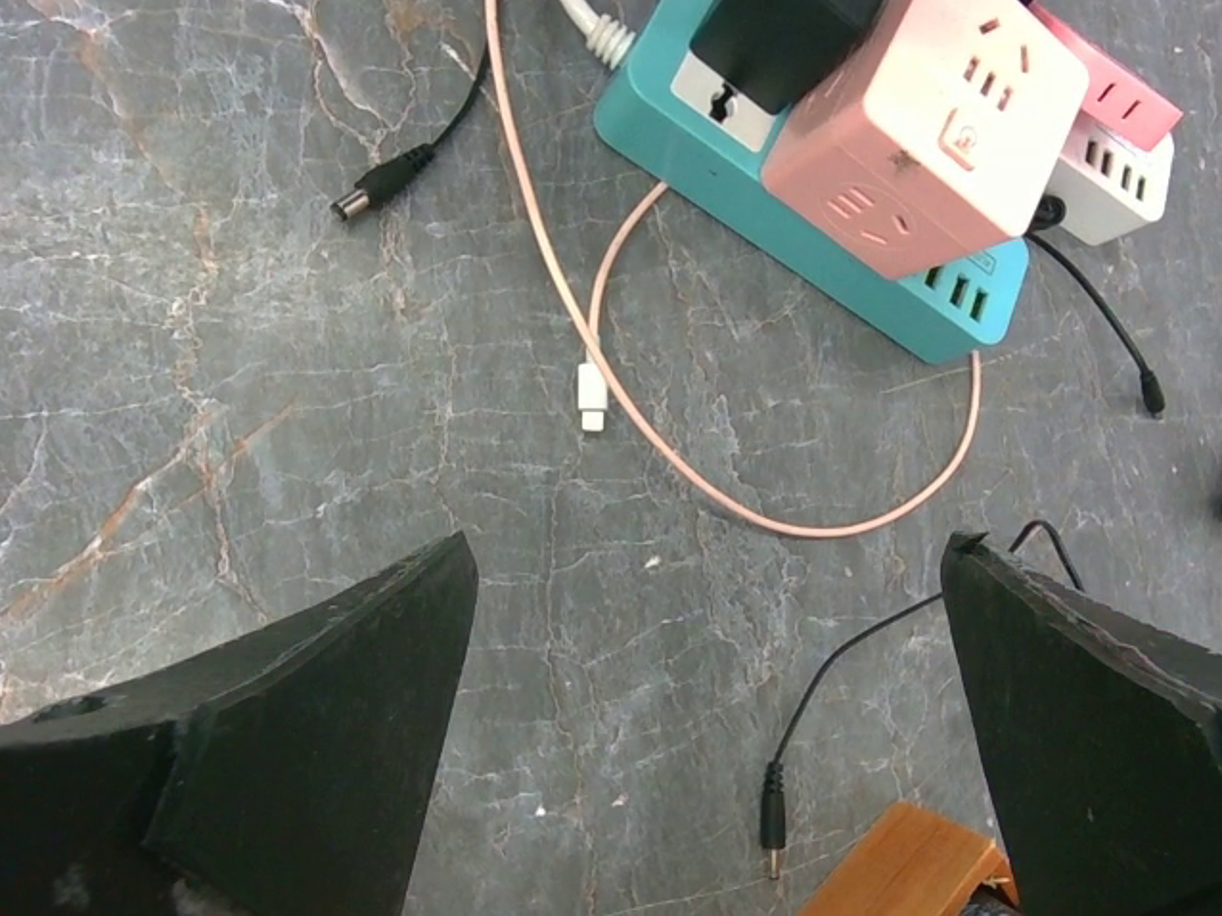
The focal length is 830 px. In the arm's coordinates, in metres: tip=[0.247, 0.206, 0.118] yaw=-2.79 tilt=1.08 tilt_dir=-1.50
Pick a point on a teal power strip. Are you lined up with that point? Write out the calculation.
Teal power strip: at (943, 311)
Where the gripper would land, going straight down: (538, 556)
Error right in the picture ≈ 0.129 m
Error up in the picture ≈ 0.084 m
Picture right, in the arm's axes = (cos(yaw), sin(yaw)) = (cos(-2.79), sin(-2.79)) = (-0.939, -0.344)
Picture up, in the arm's axes = (-sin(yaw), cos(yaw)) = (0.344, -0.939)
Move = error right × picture right + error up × picture up = 0.129 × (-0.939, -0.344) + 0.084 × (0.344, -0.939) = (-0.092, -0.123) m
New position = tip + move = (0.247, 0.206) + (-0.092, -0.123) = (0.155, 0.083) m
Distance to move = √((-0.092)² + (-0.123)²) = 0.154 m
Lined up (within 0.02 m)? 0.154 ≥ 0.02, so no
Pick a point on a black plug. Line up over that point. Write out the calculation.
Black plug: at (378, 186)
Where the gripper would land, going straight down: (538, 556)
Error right in the picture ≈ -0.051 m
Error up in the picture ≈ 0.103 m
Picture right, in the arm's axes = (cos(yaw), sin(yaw)) = (cos(-2.79), sin(-2.79)) = (-0.939, -0.344)
Picture up, in the arm's axes = (-sin(yaw), cos(yaw)) = (0.344, -0.939)
Move = error right × picture right + error up × picture up = -0.051 × (-0.939, -0.344) + 0.103 × (0.344, -0.939) = (0.083, -0.079) m
New position = tip + move = (0.247, 0.206) + (0.083, -0.079) = (0.330, 0.127) m
Distance to move = √(0.083² + (-0.079)²) = 0.115 m
Lined up before moving (within 0.02 m)? 0.115 ≥ 0.02, so no
